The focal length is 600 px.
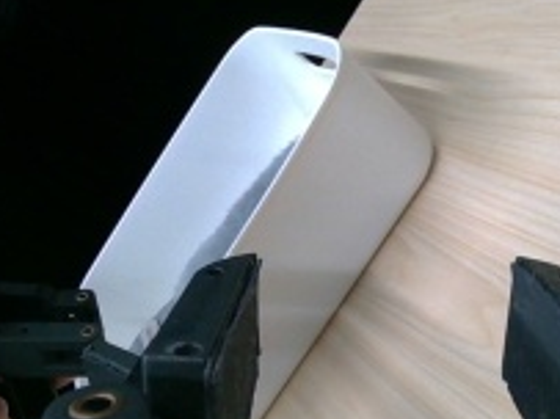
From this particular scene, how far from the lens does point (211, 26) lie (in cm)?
108.9

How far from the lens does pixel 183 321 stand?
8.2 cm

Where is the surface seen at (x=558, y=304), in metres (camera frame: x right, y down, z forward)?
(0.040, 0.014, 0.082)

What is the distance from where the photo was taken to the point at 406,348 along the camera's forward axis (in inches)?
12.51

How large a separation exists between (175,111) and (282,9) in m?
0.270

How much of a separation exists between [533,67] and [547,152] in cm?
6.7

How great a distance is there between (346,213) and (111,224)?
85.6cm

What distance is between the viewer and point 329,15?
115.5 centimetres

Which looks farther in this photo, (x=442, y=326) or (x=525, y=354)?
(x=442, y=326)

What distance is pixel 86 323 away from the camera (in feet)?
0.775

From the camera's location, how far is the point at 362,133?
33.6cm

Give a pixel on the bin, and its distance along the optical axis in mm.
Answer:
[293,202], 328 mm

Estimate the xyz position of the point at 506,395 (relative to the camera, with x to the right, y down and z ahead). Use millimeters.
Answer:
(102, 83, 256)

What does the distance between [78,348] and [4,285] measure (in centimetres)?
5.1

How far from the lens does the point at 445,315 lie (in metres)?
0.307

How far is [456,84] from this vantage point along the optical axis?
1.311ft

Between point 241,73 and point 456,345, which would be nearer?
point 456,345

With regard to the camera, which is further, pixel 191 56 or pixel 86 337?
pixel 191 56
